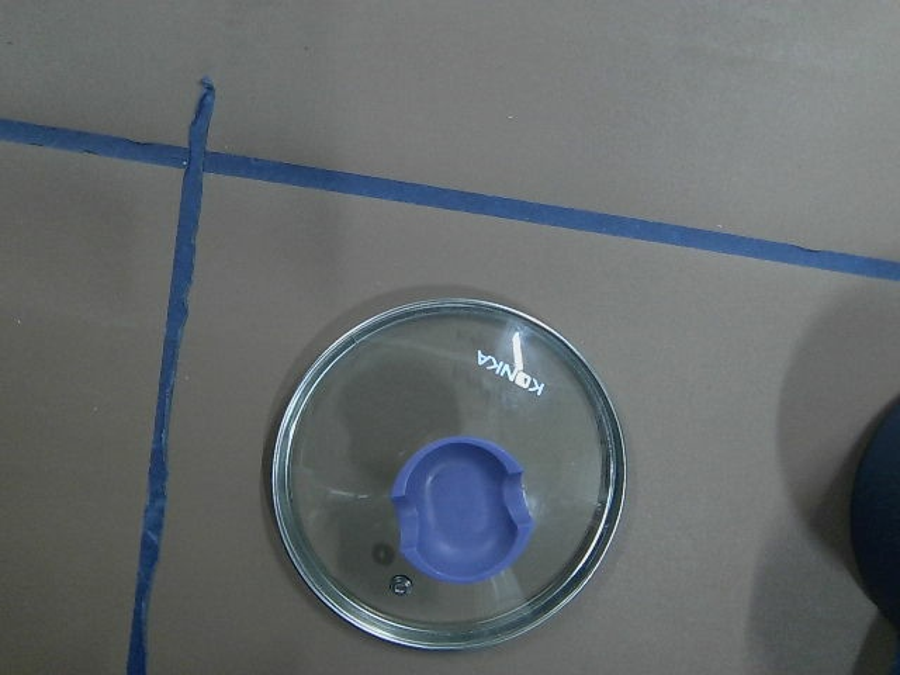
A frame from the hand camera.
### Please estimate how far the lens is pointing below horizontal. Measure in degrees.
84

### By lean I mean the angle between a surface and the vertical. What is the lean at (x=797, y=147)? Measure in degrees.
90

